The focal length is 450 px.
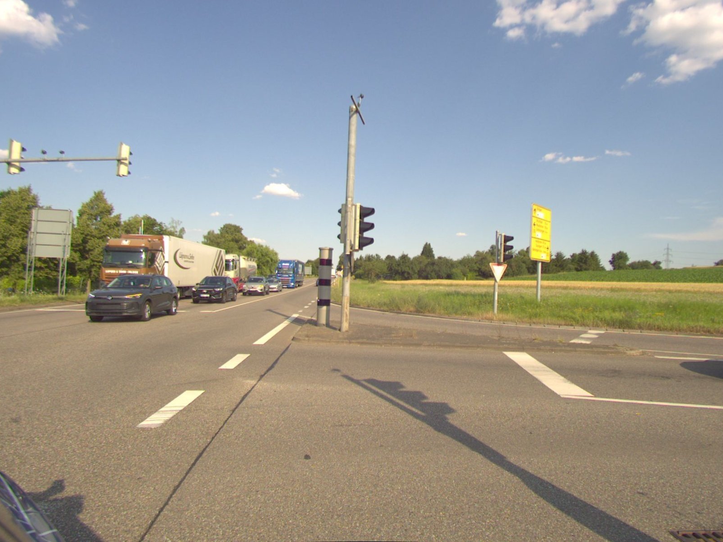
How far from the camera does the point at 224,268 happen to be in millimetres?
40559

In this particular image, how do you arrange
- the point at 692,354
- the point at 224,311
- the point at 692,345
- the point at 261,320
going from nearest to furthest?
the point at 692,354 < the point at 692,345 < the point at 261,320 < the point at 224,311

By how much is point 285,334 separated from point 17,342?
6.47 meters

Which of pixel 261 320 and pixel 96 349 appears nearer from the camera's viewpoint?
pixel 96 349

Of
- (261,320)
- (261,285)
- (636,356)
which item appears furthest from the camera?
(261,285)

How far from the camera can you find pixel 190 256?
31234 millimetres

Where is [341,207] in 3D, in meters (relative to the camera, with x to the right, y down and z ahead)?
(-0.57, -1.75, 12.68)

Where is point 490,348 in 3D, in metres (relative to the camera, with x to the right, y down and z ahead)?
(2.91, 1.71, 10.10)

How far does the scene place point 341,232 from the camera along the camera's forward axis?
1276 cm

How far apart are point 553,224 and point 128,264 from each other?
72.2ft

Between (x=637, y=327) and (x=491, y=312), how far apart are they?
18.8 ft

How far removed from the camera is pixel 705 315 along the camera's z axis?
16.8 m

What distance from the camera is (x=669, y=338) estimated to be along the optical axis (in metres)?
13.5

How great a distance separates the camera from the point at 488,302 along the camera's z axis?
21574 mm

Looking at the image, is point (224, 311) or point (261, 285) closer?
point (224, 311)

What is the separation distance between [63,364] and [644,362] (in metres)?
11.1

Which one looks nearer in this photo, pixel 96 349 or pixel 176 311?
pixel 96 349

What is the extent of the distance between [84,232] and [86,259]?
13.7ft

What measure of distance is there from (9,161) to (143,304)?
7.07 metres

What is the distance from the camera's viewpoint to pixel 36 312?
67.1 feet

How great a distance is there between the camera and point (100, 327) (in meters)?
14.5

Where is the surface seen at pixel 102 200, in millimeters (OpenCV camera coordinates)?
(-24398, -6495, 42844)

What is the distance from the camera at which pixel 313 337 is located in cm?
1160
